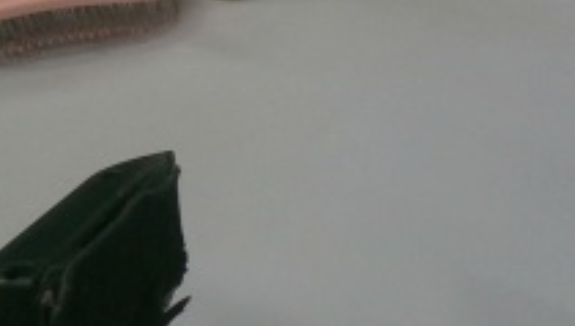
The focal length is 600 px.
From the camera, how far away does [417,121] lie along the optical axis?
244 mm

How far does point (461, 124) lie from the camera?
23.9 centimetres

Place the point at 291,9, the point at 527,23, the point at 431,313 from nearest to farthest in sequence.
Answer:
the point at 431,313 < the point at 527,23 < the point at 291,9

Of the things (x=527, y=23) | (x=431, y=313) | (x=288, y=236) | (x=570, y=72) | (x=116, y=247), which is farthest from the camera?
(x=527, y=23)

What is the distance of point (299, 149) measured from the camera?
0.241 meters

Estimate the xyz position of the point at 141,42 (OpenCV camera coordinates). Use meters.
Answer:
(-0.075, -0.063, 0.323)

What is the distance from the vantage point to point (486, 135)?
0.232 meters

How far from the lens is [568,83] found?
9.84 inches

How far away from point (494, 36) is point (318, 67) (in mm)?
89

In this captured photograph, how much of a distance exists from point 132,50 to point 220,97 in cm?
7.0

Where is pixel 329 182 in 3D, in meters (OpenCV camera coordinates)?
(0.017, 0.007, 0.224)

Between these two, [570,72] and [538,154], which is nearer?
[538,154]

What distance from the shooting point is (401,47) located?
290 mm

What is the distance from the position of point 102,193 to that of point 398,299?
0.121 meters

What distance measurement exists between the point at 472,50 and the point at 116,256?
0.240m

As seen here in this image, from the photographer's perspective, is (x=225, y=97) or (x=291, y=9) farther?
(x=291, y=9)

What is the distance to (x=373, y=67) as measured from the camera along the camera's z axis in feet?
0.914

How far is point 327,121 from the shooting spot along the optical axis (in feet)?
0.825

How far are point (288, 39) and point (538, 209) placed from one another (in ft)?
0.527

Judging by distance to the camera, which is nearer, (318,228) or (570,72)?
(318,228)

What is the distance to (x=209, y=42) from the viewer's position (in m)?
0.315

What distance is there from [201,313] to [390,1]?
21.2cm

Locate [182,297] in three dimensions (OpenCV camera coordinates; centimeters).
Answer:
(-3.2, 4.2, 19.2)
